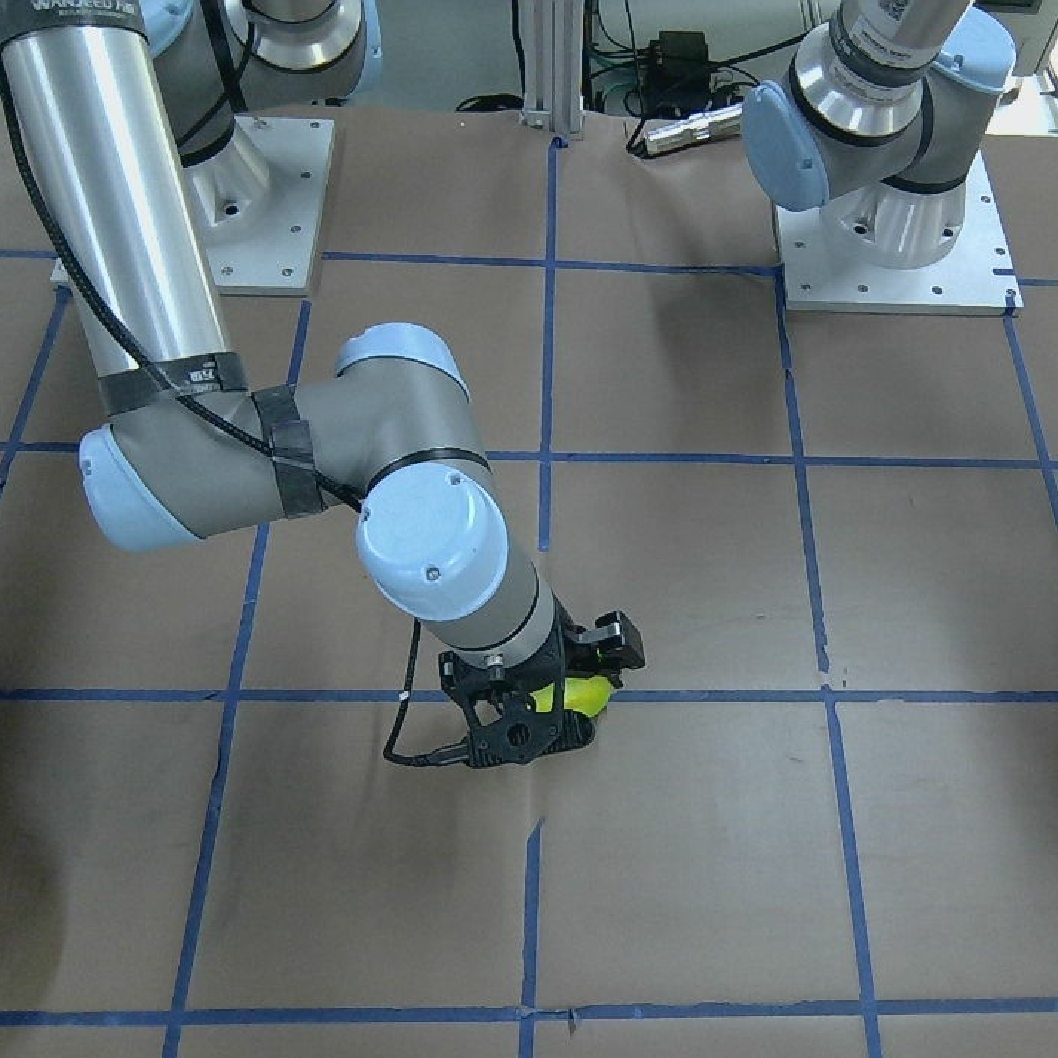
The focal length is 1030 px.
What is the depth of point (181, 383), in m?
0.574
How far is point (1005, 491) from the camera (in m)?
0.979
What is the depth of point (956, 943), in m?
0.771
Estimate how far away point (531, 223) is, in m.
1.107
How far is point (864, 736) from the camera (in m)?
0.847
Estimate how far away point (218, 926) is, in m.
0.750
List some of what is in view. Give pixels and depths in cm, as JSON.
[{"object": "aluminium frame post", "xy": [551, 30], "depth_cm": 108.8}]
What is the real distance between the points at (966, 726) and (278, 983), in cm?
57.0
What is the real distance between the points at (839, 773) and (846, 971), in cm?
14.8
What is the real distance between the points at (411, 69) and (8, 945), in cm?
203.8
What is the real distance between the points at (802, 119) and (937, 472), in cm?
34.5
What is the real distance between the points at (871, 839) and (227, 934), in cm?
48.6
